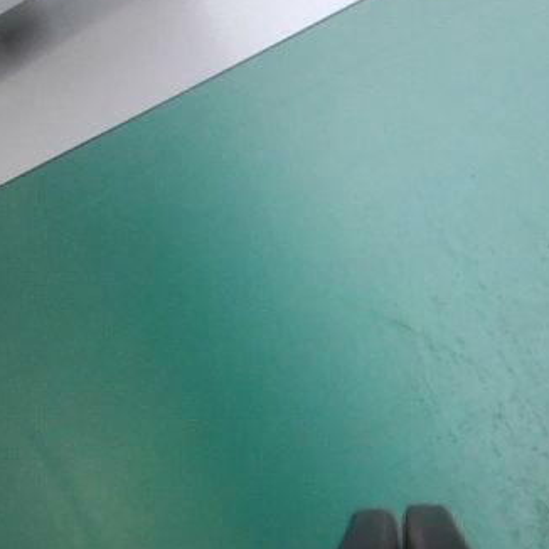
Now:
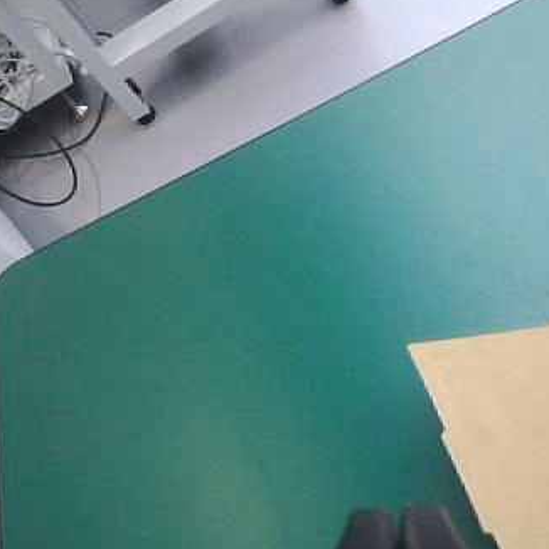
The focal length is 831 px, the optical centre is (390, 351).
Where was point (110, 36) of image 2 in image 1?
out of view
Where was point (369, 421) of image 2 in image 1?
[214, 472]
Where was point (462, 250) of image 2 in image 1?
[306, 279]
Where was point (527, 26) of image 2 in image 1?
[364, 34]
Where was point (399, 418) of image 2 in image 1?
[247, 467]
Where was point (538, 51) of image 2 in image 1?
[376, 62]
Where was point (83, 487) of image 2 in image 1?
out of view
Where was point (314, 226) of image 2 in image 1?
[144, 253]
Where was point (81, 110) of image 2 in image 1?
out of view
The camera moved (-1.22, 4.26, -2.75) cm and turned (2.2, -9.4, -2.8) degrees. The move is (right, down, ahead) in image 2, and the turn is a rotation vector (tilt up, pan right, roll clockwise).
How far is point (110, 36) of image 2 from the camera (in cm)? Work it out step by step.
Same point in image 1: out of view, so can't triangulate
Depth ≈ 196.7 cm
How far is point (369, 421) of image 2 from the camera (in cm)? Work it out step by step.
Same point in image 1: (214, 472)
Lens distortion: small
Without the rotation = (214, 472) rotated by (-2.2, 9.4, 2.8) degrees = (346, 497)
Shift in y = 497 - 421 = 76 px
Pixels from centre = 497 - 351 = 146 px
Depth = (focal length * move down - pixels from centre * move ahead) / shift = (831 * 4.26 - 146 * (-2.75)) / 76 = (3540.06 - (-401.5)) / 76 = 3941.56 / 76 = 51.9 cm
